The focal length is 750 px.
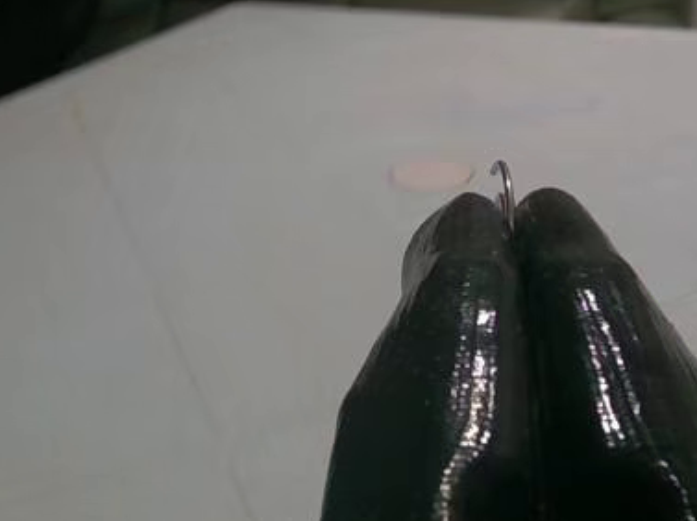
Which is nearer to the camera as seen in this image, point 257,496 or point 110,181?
point 257,496

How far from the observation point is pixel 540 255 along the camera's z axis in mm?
75

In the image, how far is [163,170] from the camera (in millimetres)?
448

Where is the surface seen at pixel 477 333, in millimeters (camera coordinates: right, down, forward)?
(11, 6, 66)

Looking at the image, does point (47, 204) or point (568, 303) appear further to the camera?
point (47, 204)

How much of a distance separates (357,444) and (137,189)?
15.18 inches

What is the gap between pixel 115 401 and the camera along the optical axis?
0.906 feet

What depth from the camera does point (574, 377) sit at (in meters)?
0.06

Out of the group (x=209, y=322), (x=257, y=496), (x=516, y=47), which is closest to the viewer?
(x=257, y=496)

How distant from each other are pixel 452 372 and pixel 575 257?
0.02 meters

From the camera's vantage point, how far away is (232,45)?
838 millimetres

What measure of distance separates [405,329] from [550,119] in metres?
0.43

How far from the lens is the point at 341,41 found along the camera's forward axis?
0.83 m

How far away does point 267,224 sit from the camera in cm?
37.8

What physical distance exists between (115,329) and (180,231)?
3.10 inches

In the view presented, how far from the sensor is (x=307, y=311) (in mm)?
310

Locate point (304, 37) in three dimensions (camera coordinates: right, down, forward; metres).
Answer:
(-0.050, -0.254, 0.844)

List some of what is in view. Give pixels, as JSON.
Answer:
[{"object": "thin metal wire hook", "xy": [507, 191]}]
